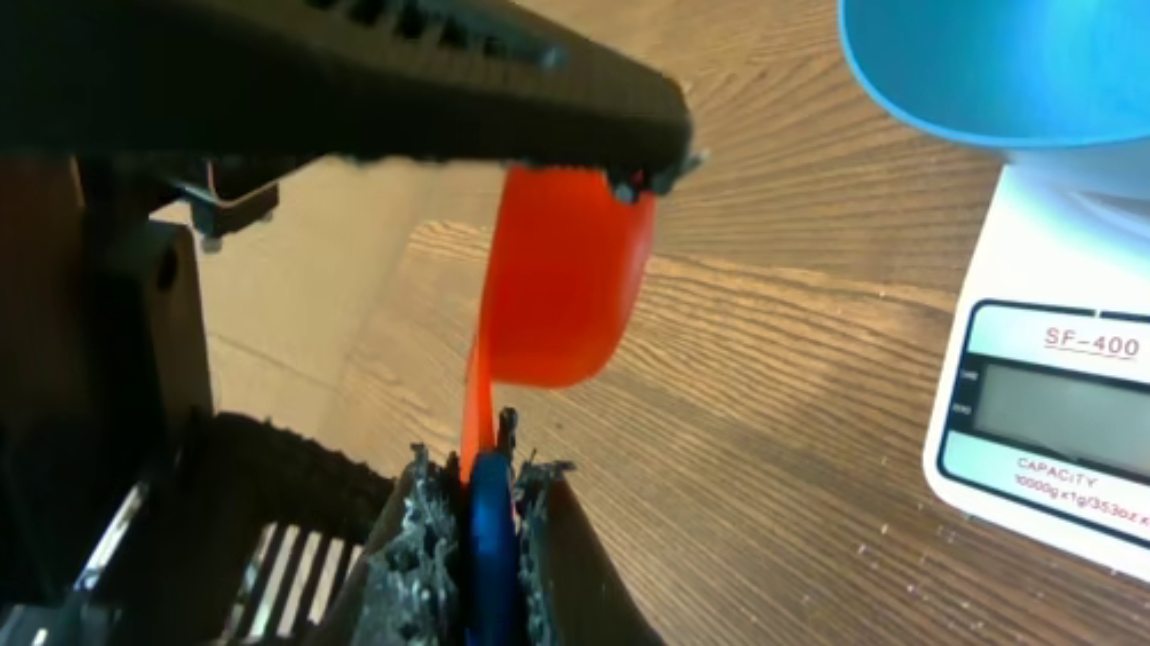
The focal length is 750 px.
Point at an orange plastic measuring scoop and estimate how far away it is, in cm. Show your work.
Location: (573, 237)
Opposite edges: (479, 315), (616, 344)
Size in pixels = √((616 − 479)² + (344 − 315)²) = 140 px
True size ≈ 2.4 cm
Depth = focal length × true size ÷ size in pixels = 750 × 2.4 ÷ 140 = 12.9 cm
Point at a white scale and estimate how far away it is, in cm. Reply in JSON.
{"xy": [1082, 450], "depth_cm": 19.3}
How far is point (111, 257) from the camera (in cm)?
11.9
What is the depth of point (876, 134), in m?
0.330
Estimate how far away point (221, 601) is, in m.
0.129
